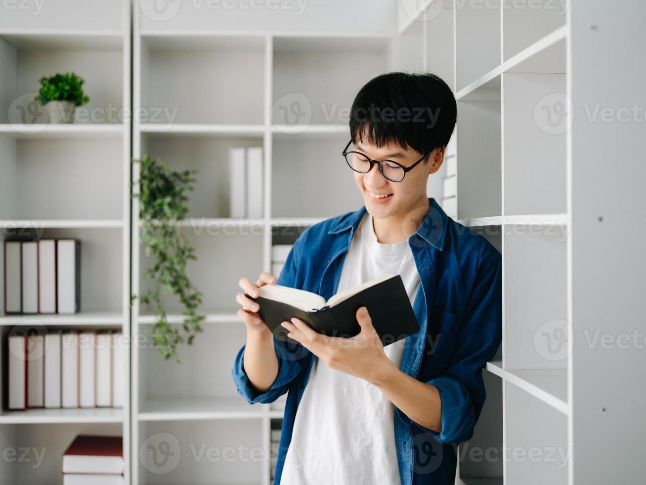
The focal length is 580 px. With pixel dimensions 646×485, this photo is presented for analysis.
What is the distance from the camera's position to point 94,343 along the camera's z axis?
2.23 meters

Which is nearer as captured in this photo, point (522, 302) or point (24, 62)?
point (522, 302)

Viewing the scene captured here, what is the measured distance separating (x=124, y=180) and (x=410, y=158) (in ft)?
4.22

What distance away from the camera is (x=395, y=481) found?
128 centimetres

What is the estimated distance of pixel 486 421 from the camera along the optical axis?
165cm

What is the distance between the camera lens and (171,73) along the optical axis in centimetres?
243

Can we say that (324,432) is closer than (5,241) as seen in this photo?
Yes

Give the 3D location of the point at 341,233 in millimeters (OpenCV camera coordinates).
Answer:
(45, -23, 1423)

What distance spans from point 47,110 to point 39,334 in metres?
0.90

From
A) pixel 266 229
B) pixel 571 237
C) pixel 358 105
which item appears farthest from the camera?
pixel 266 229

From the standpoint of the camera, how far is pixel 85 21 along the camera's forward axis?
2.13 metres

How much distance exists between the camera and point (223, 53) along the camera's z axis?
244cm

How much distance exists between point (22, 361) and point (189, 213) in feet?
2.78

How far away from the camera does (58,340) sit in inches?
87.2

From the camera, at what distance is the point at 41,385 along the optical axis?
2.21 metres

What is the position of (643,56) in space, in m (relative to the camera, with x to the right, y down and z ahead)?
(0.54, -0.32, 0.98)

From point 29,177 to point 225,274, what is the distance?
89 cm

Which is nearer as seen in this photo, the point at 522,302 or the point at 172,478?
the point at 522,302

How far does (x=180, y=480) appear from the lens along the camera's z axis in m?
2.44

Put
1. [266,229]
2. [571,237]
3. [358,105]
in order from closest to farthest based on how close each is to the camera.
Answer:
[571,237], [358,105], [266,229]

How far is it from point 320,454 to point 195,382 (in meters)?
1.28

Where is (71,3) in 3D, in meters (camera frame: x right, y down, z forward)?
(-0.93, -0.88, 2.14)

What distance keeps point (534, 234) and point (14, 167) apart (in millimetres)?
2038
